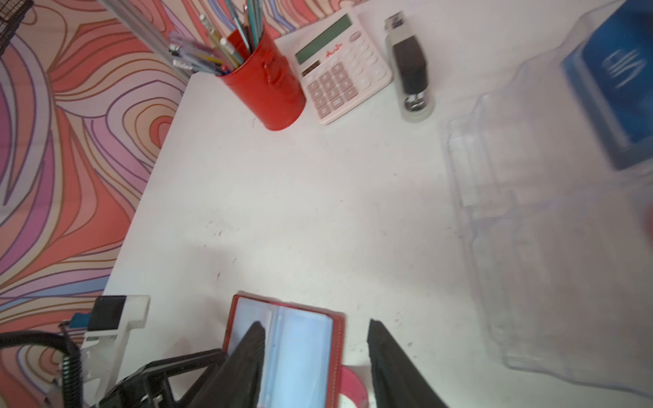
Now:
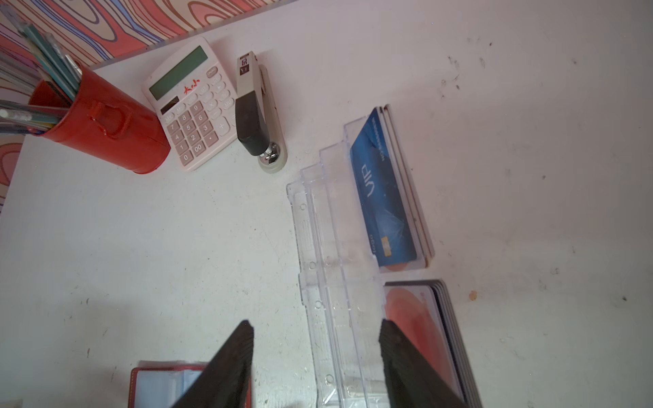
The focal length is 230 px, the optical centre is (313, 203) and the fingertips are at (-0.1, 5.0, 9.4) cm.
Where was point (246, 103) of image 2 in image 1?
[406, 45]
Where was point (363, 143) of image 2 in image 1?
[618, 26]
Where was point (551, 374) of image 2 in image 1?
out of view
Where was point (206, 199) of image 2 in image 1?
[340, 148]
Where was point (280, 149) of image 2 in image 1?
[428, 98]
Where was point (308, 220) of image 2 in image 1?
[465, 163]
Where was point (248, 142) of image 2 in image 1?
[410, 76]
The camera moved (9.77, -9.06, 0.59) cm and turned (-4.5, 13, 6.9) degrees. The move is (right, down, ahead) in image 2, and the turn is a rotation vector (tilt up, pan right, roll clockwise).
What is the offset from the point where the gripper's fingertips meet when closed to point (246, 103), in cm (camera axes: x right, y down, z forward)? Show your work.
Match in image 1: (406, 45)
Lens distortion: small
Without the rotation = (406, 45) rotated by (4.5, -13, -6.9) degrees = (333, 20)
Parallax in x = 333 - 246 = 87 px
Pixels from centre = 333 - 313 = 20 px
Depth = (focal length × move right - pixels from centre × move ahead) / parallax = (230 × 9.77 - 20 × 0.59) / 87 = (2247.1 - 11.8) / 87 = 2235.3 / 87 = 25.7 cm
Right of the camera ≈ -7.5 cm
Down from the camera ≈ -10.5 cm
Offset = (right, down, depth) - fingertips = (-7.5, -10.5, 25.7) - (-0.1, 5.0, 9.4) = (-7.4, -15.5, 16.3) cm
Between the fingers? no
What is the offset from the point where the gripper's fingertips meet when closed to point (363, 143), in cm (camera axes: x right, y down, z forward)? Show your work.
Match in image 1: (618, 26)
Lens distortion: small
Without the rotation = (618, 26) rotated by (4.5, -13, -6.9) degrees = (500, 11)
Parallax in x = 500 - 363 = 137 px
Pixels from centre = 500 - 313 = 187 px
Depth = (focal length × move right - pixels from centre × move ahead) / parallax = (230 × 9.77 - 187 × 0.59) / 137 = (2247.1 - 110.33) / 137 = 2136.77 / 137 = 15.6 cm
Right of the camera ≈ 3.5 cm
Down from the camera ≈ -3.8 cm
Offset = (right, down, depth) - fingertips = (3.5, -3.8, 15.6) - (-0.1, 5.0, 9.4) = (3.6, -8.8, 6.2) cm
Between the fingers? no
